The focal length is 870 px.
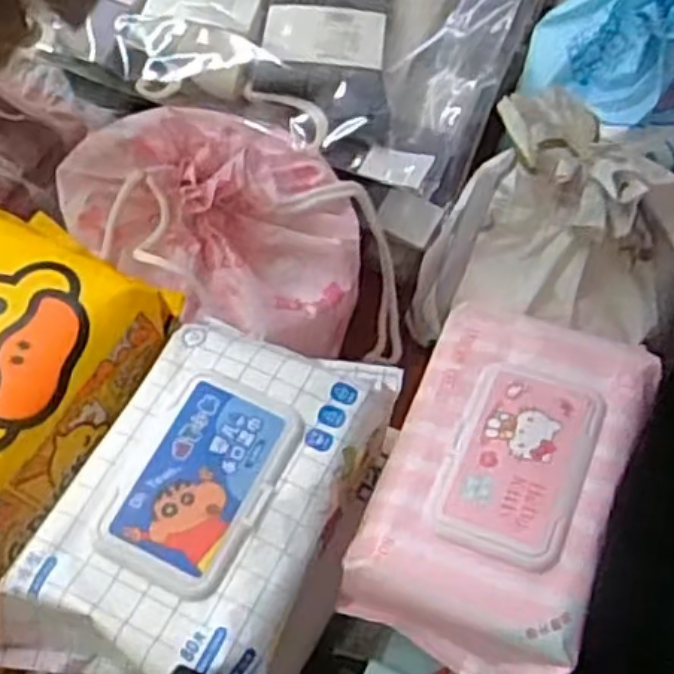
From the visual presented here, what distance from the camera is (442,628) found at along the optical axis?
0.38 metres

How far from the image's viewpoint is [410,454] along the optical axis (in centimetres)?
40.0

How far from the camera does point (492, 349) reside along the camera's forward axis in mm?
433

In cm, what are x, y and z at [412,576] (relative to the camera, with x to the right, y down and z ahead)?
(3.3, 10.5, 37.7)

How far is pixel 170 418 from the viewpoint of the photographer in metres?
0.39

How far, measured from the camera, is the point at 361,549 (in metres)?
0.39

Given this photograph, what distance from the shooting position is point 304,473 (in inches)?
15.15

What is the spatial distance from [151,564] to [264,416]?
0.08 metres

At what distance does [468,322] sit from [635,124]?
0.19 meters

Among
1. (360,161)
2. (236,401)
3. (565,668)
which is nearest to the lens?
(565,668)

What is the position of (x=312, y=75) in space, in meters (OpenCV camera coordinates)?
(-0.016, -0.166, 0.556)

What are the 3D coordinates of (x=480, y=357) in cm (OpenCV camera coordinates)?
(7.2, 1.0, 43.1)

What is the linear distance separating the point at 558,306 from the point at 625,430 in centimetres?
8.9

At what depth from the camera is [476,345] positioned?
0.43 meters

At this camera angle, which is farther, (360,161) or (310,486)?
(360,161)

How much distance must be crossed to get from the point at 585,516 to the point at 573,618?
0.04 metres

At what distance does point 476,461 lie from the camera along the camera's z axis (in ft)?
1.29

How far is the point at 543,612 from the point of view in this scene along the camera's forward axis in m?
0.36

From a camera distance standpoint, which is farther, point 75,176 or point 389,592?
point 75,176

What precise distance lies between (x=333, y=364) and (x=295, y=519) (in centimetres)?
8.7

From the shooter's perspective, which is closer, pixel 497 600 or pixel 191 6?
pixel 497 600

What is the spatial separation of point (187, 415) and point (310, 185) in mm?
176

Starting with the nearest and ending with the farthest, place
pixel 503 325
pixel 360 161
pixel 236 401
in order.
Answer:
pixel 236 401 → pixel 503 325 → pixel 360 161
